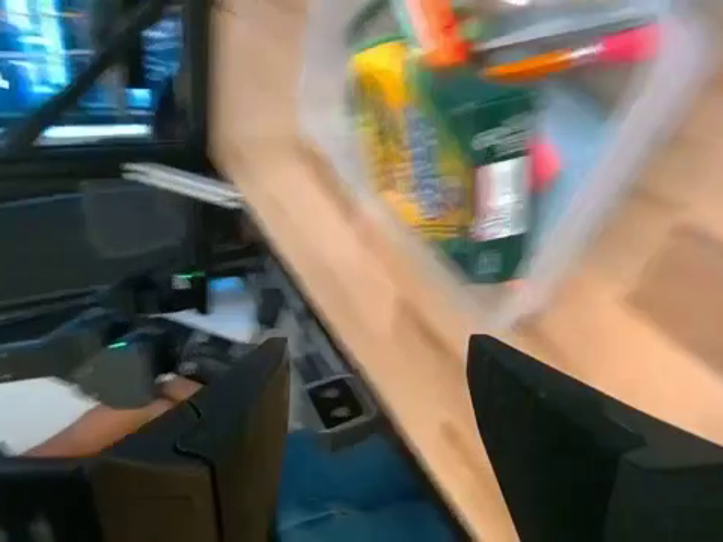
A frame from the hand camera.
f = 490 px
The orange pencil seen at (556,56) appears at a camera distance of 19.8 cm.
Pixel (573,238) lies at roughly 20.9 cm from the camera.
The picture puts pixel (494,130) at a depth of 21.5 cm.
